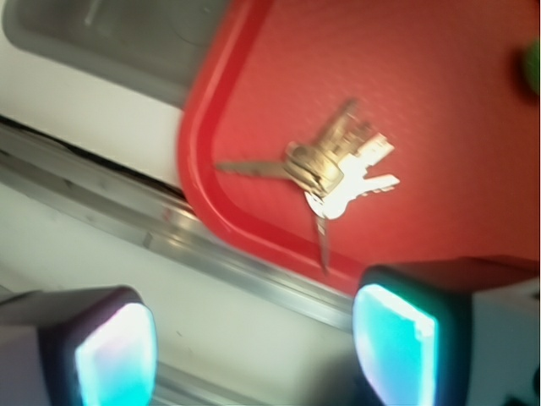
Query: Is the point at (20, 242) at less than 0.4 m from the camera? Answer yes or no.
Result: yes
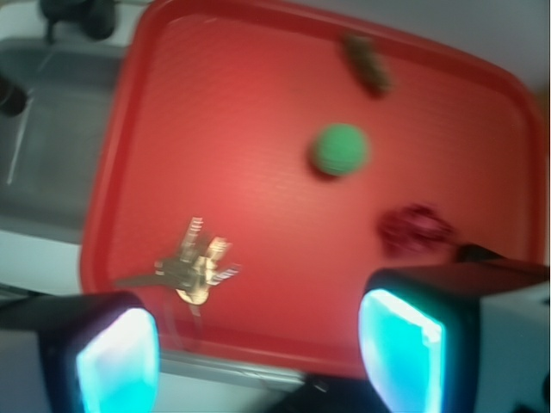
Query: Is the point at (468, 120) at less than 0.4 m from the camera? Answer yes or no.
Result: yes
